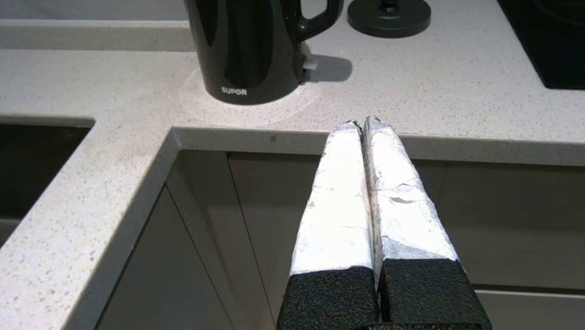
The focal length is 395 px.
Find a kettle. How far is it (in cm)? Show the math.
Position in the image: (243, 16)
Edges: (188, 18), (337, 18)
Apparent size = 337 - 188 = 149 px
Actual size ~ 17.1 cm
Depth = focal length * actual size / apparent size = 395 * 17.1 / 149 = 45.3 cm
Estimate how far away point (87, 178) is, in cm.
42.8
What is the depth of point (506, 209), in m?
0.58
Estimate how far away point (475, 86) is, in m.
0.53
